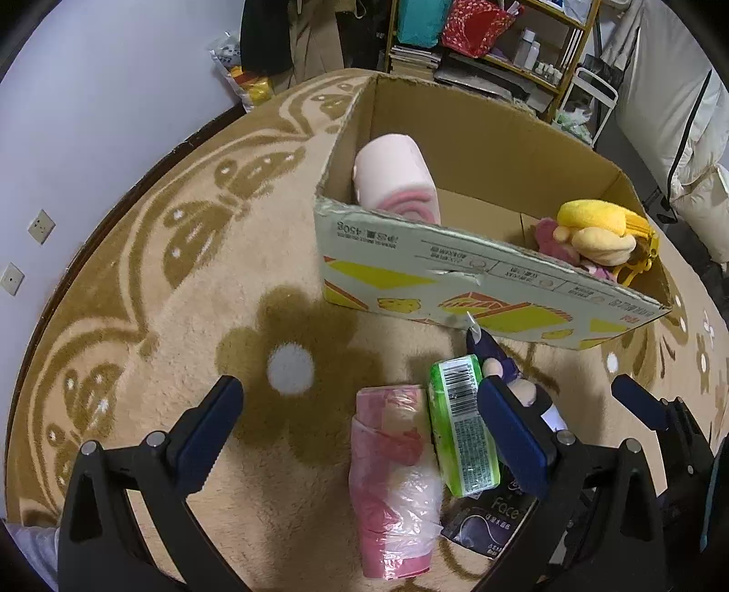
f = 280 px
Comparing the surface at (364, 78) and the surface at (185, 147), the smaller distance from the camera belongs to the surface at (364, 78).
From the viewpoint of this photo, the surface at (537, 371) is 19.2 centimeters away.
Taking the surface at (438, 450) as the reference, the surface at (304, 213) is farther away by 9.2 centimeters.
